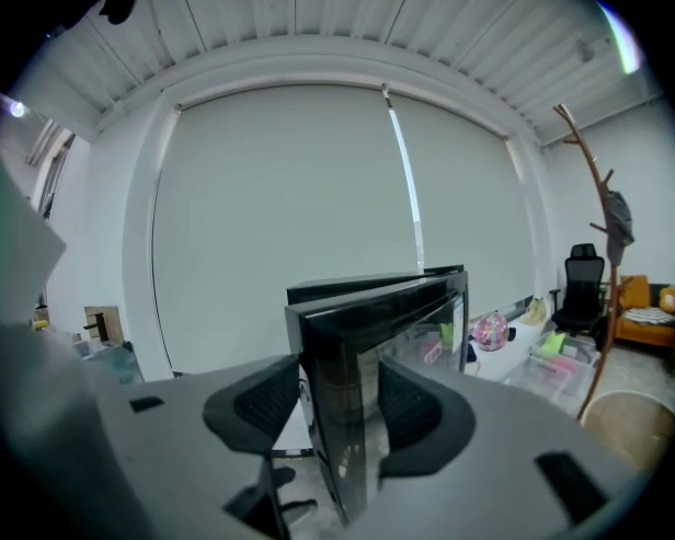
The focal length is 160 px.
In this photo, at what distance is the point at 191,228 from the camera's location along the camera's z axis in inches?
30.50

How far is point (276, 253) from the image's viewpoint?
2.790ft

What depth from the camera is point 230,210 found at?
31.97 inches

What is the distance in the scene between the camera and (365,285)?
0.264 meters

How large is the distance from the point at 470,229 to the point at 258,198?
1472 millimetres

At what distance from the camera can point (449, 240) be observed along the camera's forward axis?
100.3 centimetres

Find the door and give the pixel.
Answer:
(402, 318)

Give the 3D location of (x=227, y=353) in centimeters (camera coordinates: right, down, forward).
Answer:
(-64.6, 48.6, 79.8)

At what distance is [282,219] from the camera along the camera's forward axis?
0.855 metres

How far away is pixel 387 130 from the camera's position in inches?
37.59

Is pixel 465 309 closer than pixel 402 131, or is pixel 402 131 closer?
pixel 465 309

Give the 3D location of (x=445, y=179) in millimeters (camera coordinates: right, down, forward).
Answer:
(801, -680, 1011)

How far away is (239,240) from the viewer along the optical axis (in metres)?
0.820

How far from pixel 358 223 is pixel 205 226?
35.11 inches

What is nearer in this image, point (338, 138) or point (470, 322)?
point (338, 138)

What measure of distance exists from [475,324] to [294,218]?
1.504 meters

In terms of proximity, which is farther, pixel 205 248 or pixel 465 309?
pixel 205 248

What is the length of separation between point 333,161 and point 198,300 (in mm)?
1146
